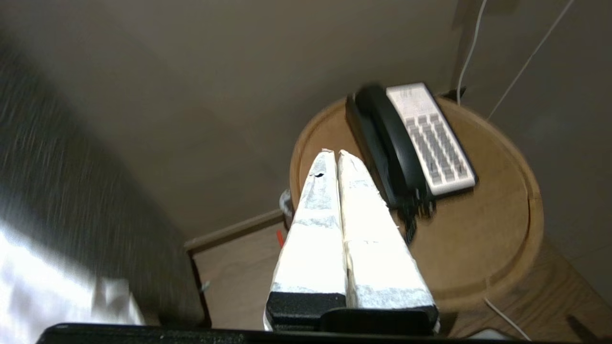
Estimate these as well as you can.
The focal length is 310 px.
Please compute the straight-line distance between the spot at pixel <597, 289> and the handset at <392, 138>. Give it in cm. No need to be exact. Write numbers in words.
One hundred two centimetres.

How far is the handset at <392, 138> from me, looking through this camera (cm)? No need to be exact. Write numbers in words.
Forty-five centimetres.

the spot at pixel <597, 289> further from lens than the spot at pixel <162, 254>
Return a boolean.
True

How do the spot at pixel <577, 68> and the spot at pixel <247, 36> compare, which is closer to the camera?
The spot at pixel <247, 36>.

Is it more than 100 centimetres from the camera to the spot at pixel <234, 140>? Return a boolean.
False

